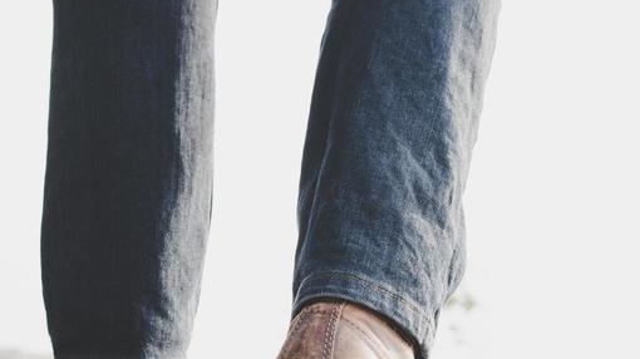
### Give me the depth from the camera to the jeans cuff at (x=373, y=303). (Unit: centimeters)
103.9 cm

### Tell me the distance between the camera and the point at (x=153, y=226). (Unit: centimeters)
115.9 cm

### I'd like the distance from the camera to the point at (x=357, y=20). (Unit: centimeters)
109.2 cm

